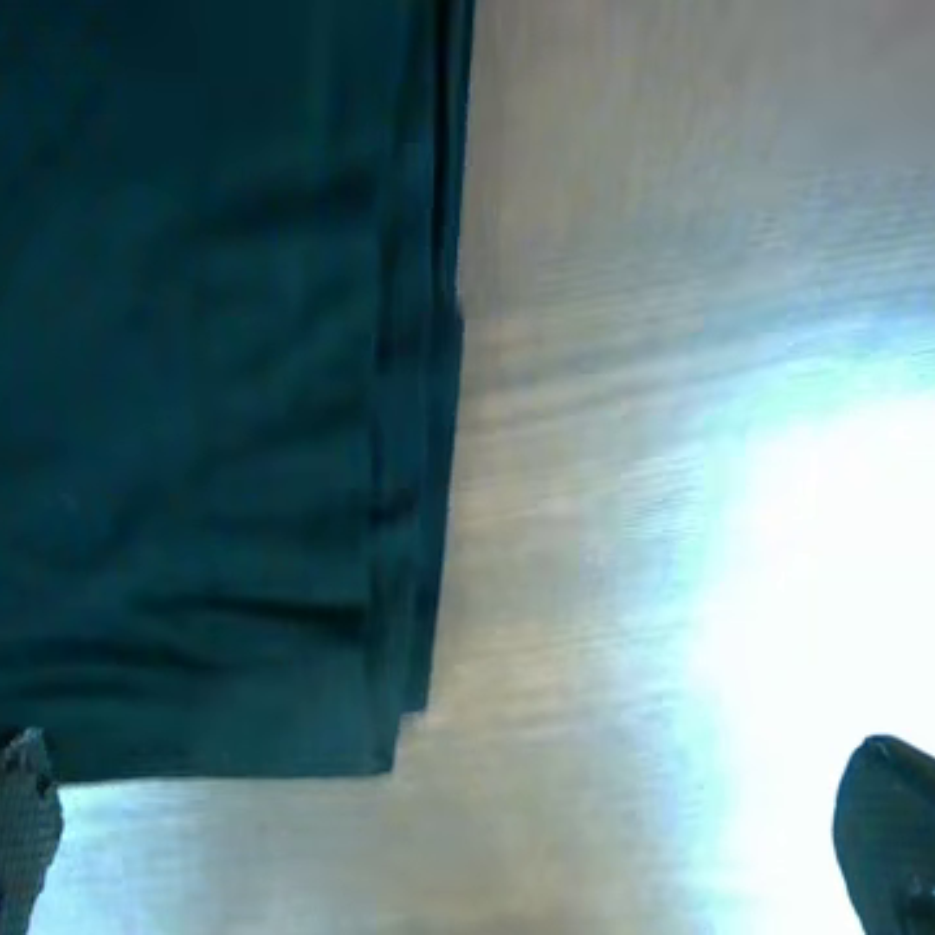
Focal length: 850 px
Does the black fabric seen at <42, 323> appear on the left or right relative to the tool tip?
Pretty sure it's left.

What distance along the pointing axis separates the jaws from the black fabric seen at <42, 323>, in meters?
I'd say 0.143 meters.

